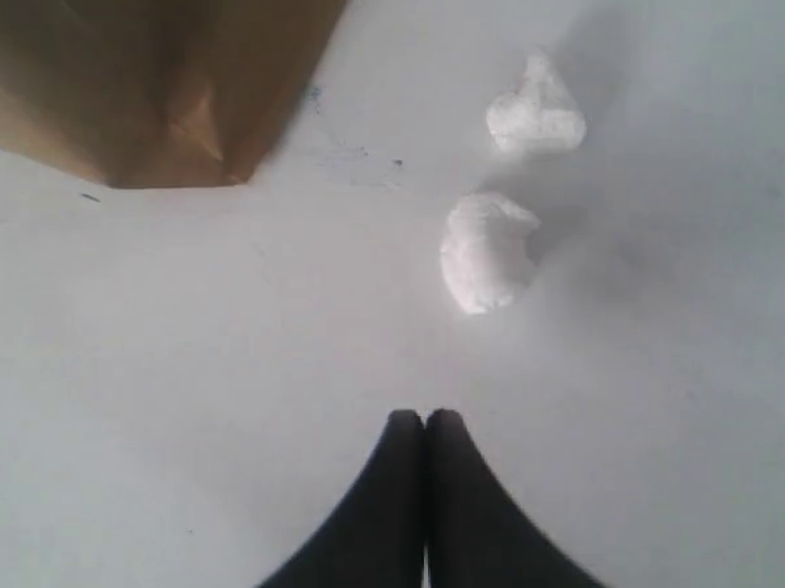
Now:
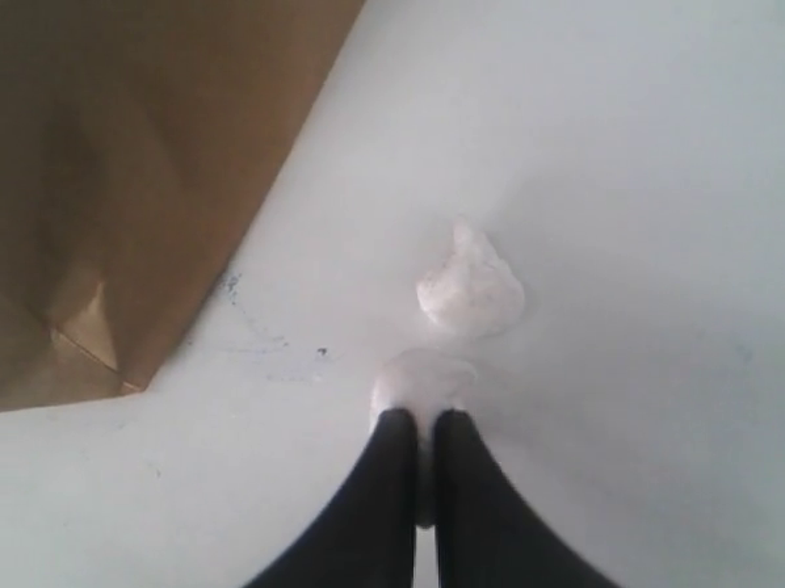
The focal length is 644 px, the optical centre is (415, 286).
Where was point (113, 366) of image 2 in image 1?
[219, 159]
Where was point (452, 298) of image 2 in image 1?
[521, 123]
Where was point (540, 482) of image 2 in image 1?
[578, 286]
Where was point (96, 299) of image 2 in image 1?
[205, 99]
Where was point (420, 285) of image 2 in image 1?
[490, 110]
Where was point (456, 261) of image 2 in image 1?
[529, 89]
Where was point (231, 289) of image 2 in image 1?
[315, 99]
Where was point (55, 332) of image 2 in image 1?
[172, 125]
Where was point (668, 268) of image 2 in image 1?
[722, 110]
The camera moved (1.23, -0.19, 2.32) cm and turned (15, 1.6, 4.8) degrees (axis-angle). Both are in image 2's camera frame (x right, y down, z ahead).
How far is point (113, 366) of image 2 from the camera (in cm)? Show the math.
In image 1: (219, 159)
Lens distortion: small
With the camera's turn undone = (219, 159) rotated by (-15, -1.6, -4.8) degrees = (199, 346)
Parallax in x = 199 − 113 = 86 px
Pixels from centre = 199 − 415 = -216 px
Depth = (focal length × move right − pixels from centre × move ahead) ÷ parallax = (644 × 1.23 − (-216) × 2.32) ÷ 86 = (792.12 − (-501.12)) ÷ 86 = 1293.24 ÷ 86 = 15.0 cm
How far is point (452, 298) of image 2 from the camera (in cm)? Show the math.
In image 1: (521, 123)
Lens distortion: small
With the camera's turn undone = (521, 123) rotated by (-15, -1.6, -4.8) degrees = (493, 288)
Parallax in x = 493 − 452 = 41 px
Pixels from centre = 493 − 415 = 78 px
Depth = (focal length × move right − pixels from centre × move ahead) ÷ parallax = (644 × 1.23 − 78 × 2.32) ÷ 41 = (792.12 − 180.96) ÷ 41 = 611.16 ÷ 41 = 14.9 cm
